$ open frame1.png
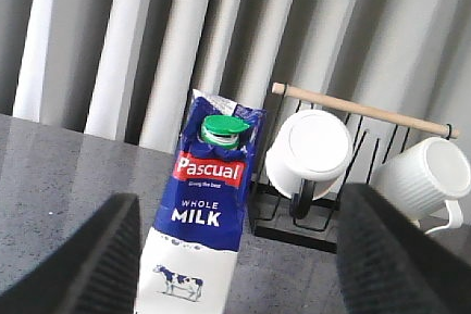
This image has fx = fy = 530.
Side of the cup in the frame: right.
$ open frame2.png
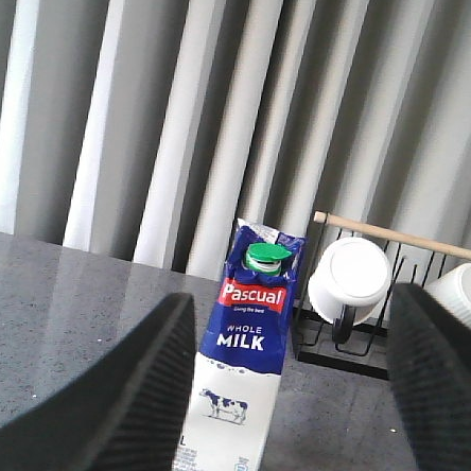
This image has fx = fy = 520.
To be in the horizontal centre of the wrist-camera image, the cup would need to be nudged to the left.
